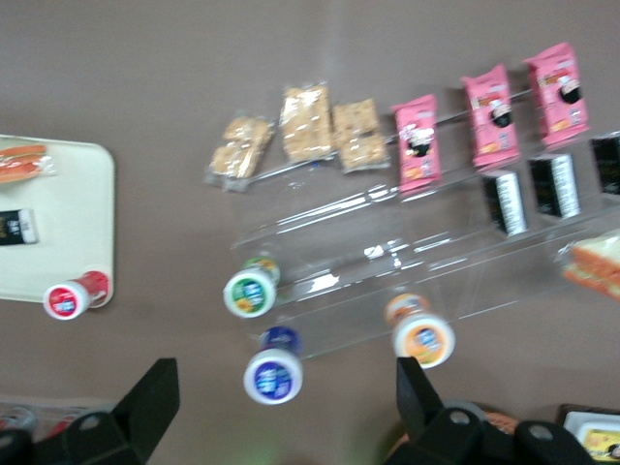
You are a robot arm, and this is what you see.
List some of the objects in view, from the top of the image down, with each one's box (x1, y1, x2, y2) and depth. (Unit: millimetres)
pink snack packet: [525, 43, 589, 147], 492 mm
pink snack packet: [461, 64, 519, 167], 502 mm
cracker packet: [280, 84, 332, 163], 539 mm
pink snack packet: [392, 94, 441, 192], 501 mm
clear plastic shelf: [232, 98, 620, 357], 597 mm
cracker packet: [332, 99, 390, 173], 529 mm
cracker packet: [206, 113, 275, 191], 543 mm
white tray: [0, 135, 114, 303], 598 mm
black snack box: [528, 154, 580, 218], 440 mm
black snack box: [482, 170, 527, 236], 440 mm
black snack box: [0, 209, 39, 246], 575 mm
white lid bottle: [223, 257, 280, 318], 435 mm
white lid bottle: [43, 271, 109, 321], 535 mm
white lid bottle: [386, 294, 455, 369], 374 mm
white lid bottle: [243, 326, 303, 405], 386 mm
white tray: [564, 412, 620, 445], 619 mm

